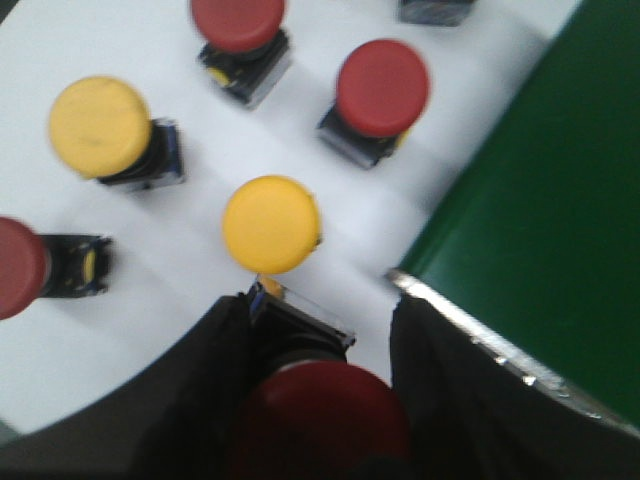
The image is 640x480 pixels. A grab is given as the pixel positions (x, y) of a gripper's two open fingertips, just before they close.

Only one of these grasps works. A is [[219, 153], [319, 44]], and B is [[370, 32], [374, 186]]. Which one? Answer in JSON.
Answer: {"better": "B", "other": "misses"}

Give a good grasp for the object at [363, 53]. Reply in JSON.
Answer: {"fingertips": [[312, 77], [430, 140]]}

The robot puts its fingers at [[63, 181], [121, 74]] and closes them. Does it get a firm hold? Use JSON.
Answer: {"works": true}

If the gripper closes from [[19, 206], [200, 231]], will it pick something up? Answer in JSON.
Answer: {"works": false, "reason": "slips"}

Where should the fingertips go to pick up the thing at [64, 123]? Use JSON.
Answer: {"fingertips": [[82, 201], [163, 83]]}

